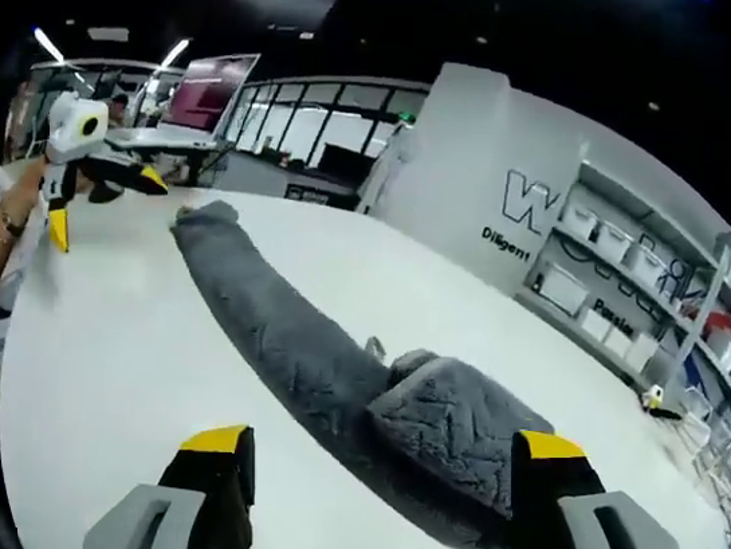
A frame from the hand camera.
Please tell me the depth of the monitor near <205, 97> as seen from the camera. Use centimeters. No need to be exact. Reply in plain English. Measured from the camera, the monitor near <205, 97> is 53 centimeters away.
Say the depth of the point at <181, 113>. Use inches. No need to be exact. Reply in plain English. The z-distance from the camera to the point at <181, 113> is 22 inches.
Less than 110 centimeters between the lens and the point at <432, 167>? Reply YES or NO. NO.
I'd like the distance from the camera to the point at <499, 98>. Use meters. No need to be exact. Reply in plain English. Along the camera's viewing axis, the point at <499, 98> is 2.26 meters out.
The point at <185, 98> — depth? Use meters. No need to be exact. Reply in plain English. The estimated depth of the point at <185, 98> from the camera is 0.55 meters.
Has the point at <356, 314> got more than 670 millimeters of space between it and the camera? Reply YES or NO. NO.
